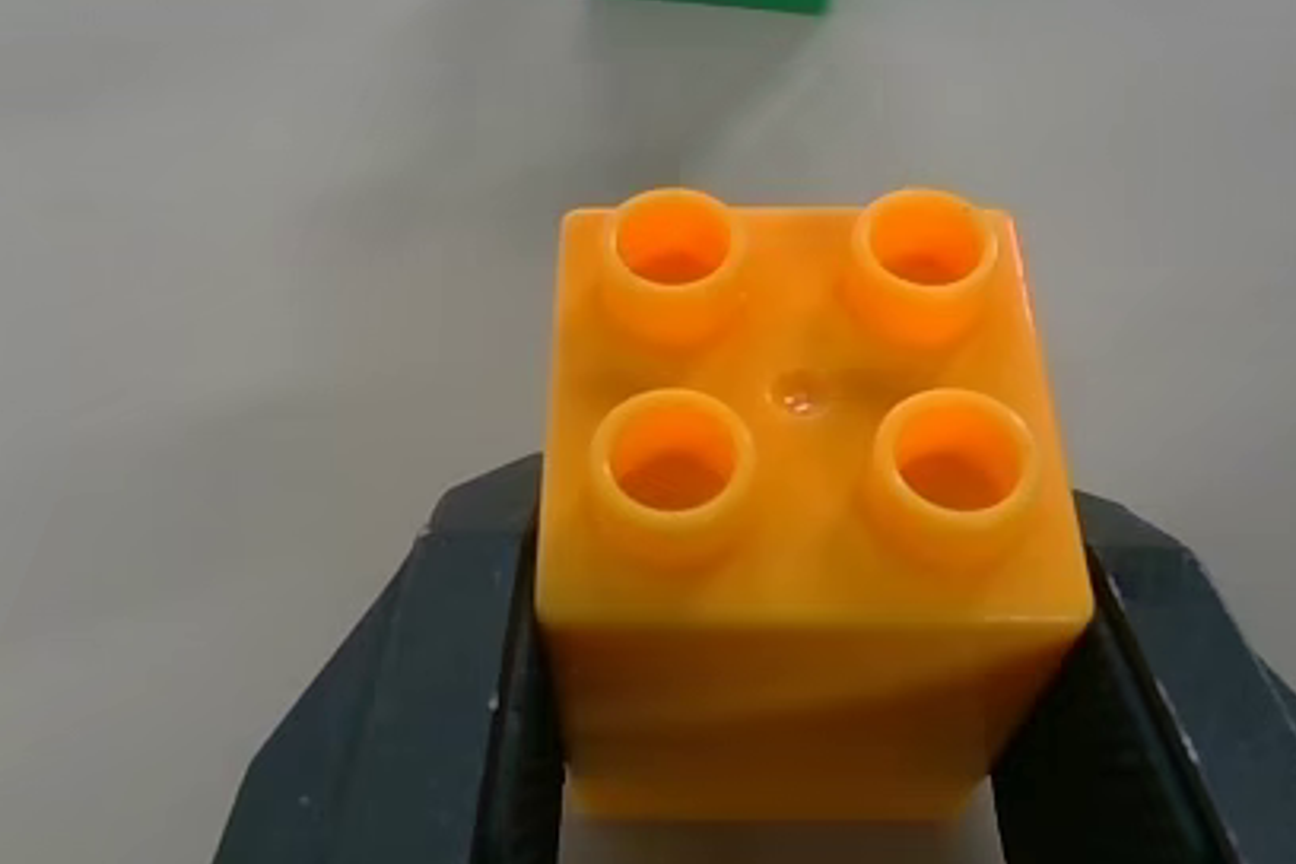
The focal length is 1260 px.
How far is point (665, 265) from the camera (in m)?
0.087
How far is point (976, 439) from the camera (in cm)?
7.5
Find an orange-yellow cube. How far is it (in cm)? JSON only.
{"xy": [817, 586], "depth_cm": 7.2}
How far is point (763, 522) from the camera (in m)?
0.075
